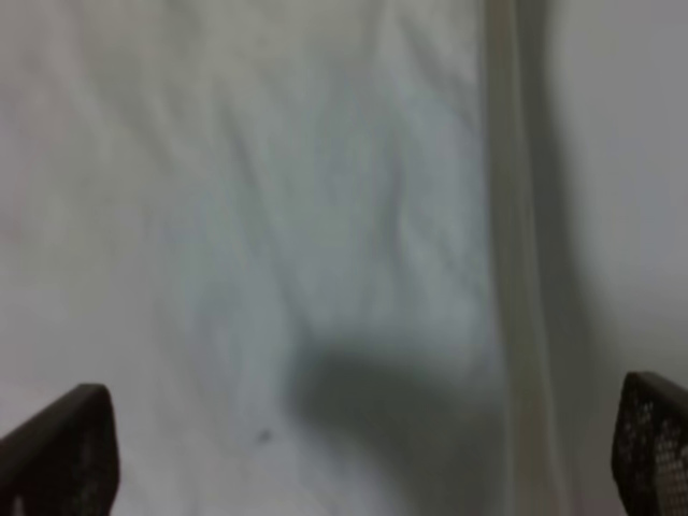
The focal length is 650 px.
In camera coordinates, the point at (49, 476) has a depth of four inches.
The distance from the camera to the point at (20, 492) is three inches.
The photo places the point at (43, 435) at a depth of four inches.
The z-distance from the camera to the point at (73, 418) is four inches.
Measured point to point, the point at (43, 435) and the point at (679, 440) are four inches apart.
Looking through the camera, the point at (632, 497) is about four inches away.
